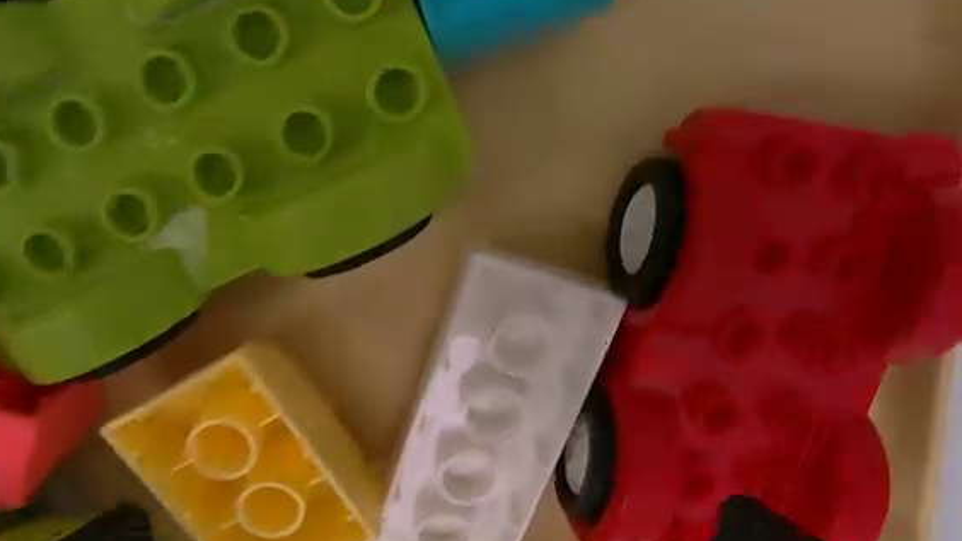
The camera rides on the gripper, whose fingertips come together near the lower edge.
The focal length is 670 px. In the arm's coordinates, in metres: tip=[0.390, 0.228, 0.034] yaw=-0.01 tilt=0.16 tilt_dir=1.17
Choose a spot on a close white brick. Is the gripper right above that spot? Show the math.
Close white brick: at (480, 451)
Where the gripper would land: (419, 398)
Gap right in the image ≈ 0.012 m
Gap up in the image ≈ -0.013 m
Image right, in the arm's axes = (cos(yaw), sin(yaw)) = (cos(-0.01), sin(-0.01)) = (1.000, -0.010)
Image up, in the arm's axes = (-sin(yaw), cos(yaw)) = (0.010, 1.000)
Move = gap right × image right + gap up × image up = 0.012 × (1.000, -0.010) + (-0.013) × (0.010, 1.000) = (0.012, -0.013) m
Goal = tip + move = (0.390, 0.228) + (0.012, -0.013) = (0.402, 0.215) m
Distance to move = √(0.012² + (-0.013)²) = 0.018 m
Lined up (within 0.02 m)? 0.018 < 0.02, so yes
